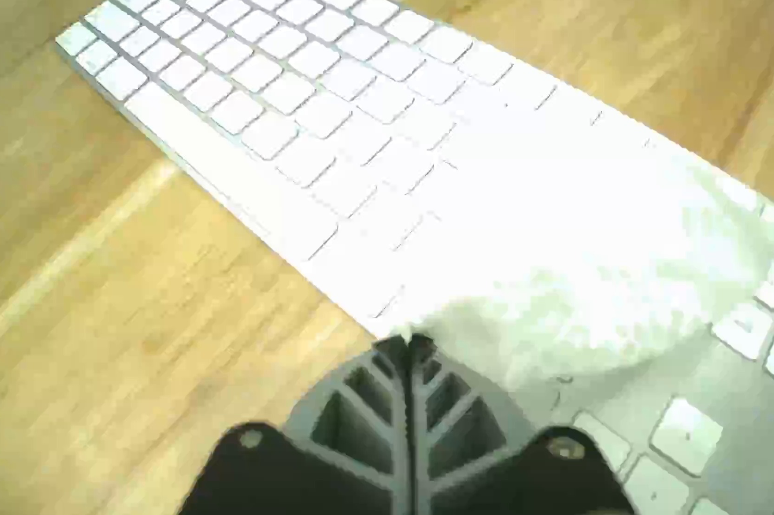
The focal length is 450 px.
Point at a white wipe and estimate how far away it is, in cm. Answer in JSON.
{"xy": [599, 254], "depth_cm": 13.0}
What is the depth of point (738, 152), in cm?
15.8
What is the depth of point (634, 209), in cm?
13.6
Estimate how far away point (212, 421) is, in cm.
11.8
